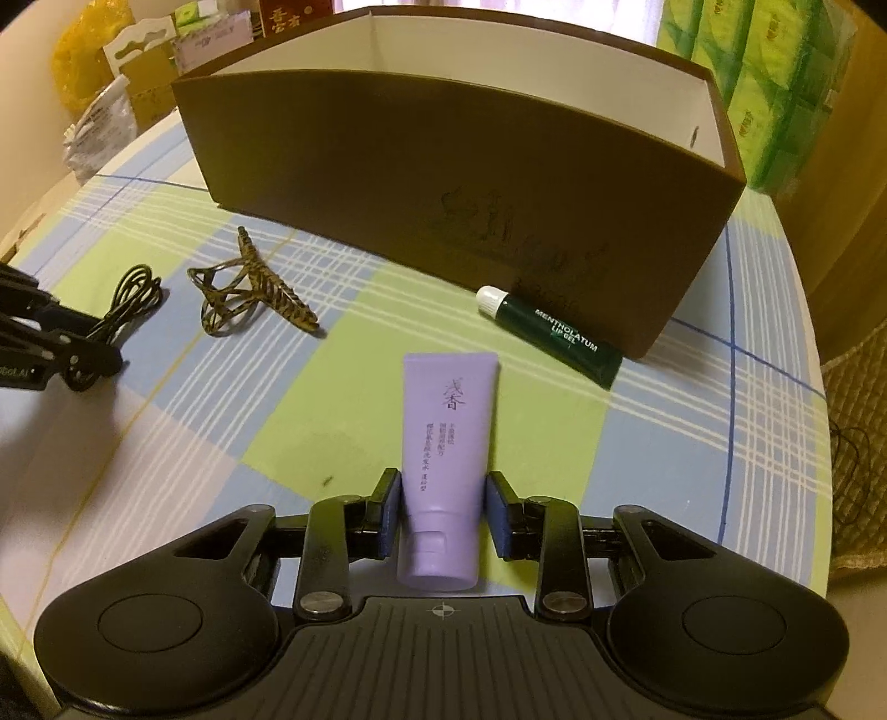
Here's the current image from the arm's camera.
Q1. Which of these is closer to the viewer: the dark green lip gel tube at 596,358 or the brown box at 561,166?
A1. brown box

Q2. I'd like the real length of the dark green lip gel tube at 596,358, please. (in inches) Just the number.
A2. 3.3

